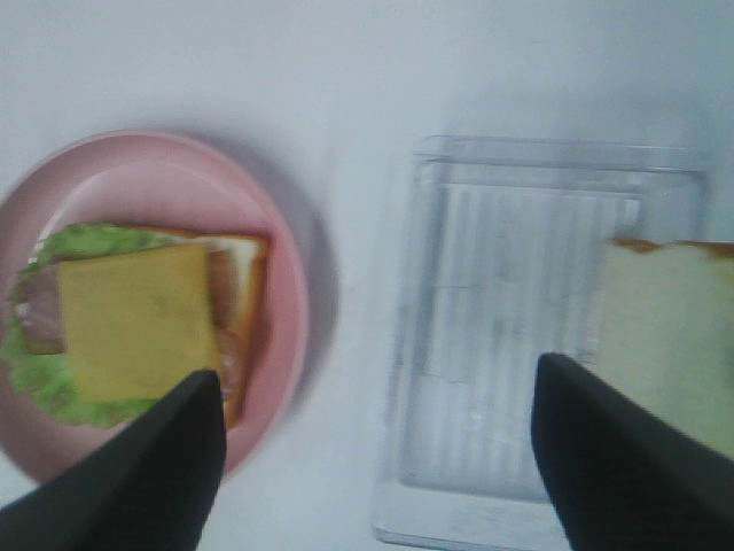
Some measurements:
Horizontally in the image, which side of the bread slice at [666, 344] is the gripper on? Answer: left
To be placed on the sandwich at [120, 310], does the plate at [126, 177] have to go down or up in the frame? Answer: down
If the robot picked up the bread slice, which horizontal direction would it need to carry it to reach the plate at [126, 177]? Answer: left
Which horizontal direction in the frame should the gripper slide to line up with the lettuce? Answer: left
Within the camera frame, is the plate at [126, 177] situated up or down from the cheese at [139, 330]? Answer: up
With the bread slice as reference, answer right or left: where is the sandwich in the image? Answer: left
